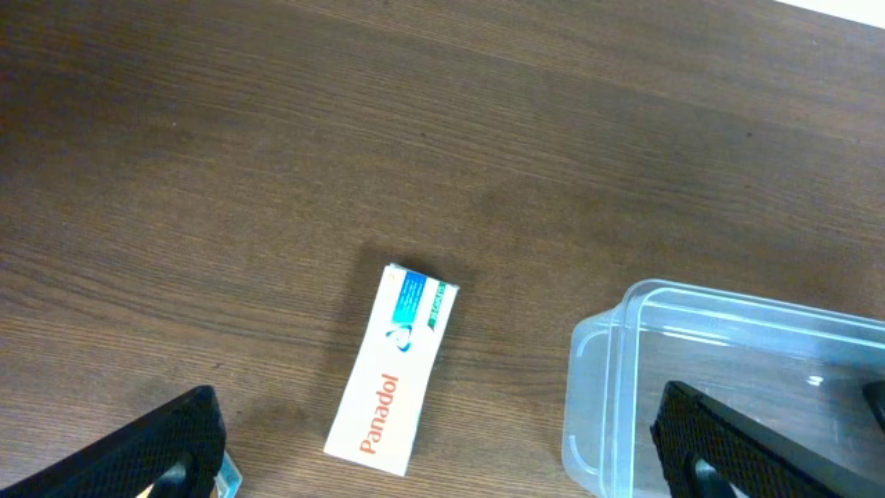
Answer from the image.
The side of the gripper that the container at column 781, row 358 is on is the right.
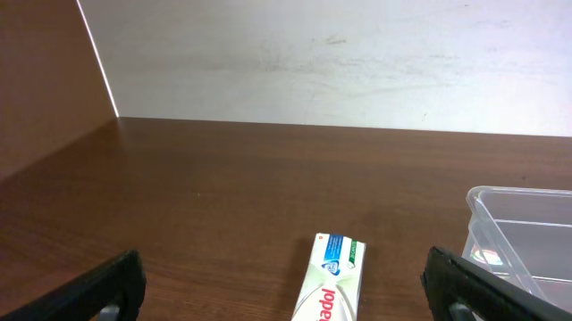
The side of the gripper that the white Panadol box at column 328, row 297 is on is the right.
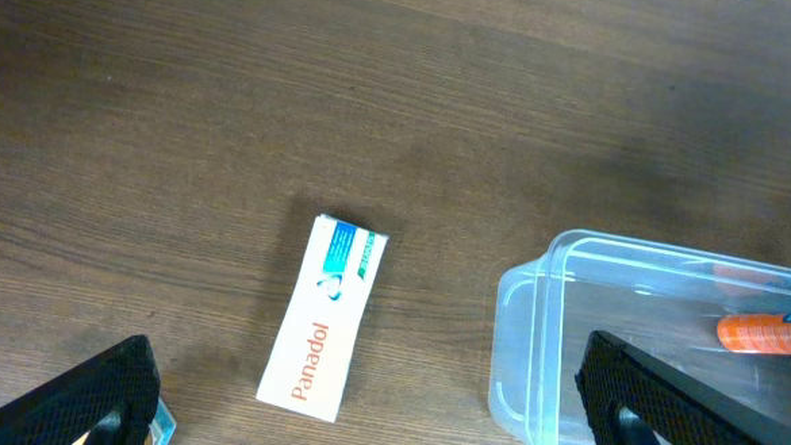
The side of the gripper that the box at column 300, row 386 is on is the left.
